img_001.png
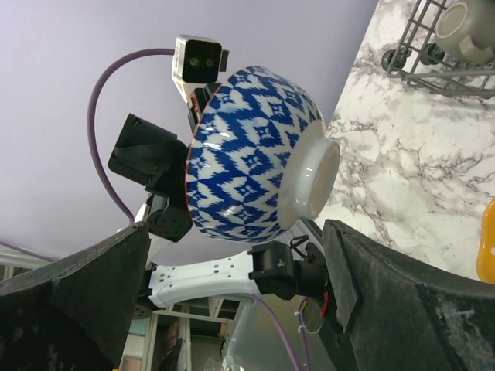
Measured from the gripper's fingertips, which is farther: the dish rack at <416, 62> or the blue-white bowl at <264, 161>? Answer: the dish rack
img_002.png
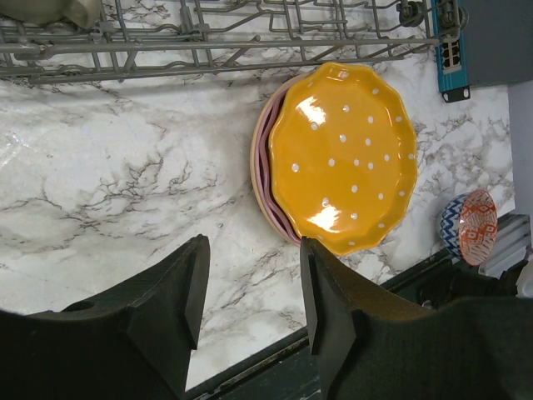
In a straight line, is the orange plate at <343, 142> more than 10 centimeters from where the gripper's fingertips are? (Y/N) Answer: Y
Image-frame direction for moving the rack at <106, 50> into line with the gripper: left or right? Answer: right
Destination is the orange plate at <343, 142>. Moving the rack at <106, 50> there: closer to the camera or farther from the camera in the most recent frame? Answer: farther
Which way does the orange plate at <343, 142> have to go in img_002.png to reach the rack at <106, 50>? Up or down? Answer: up
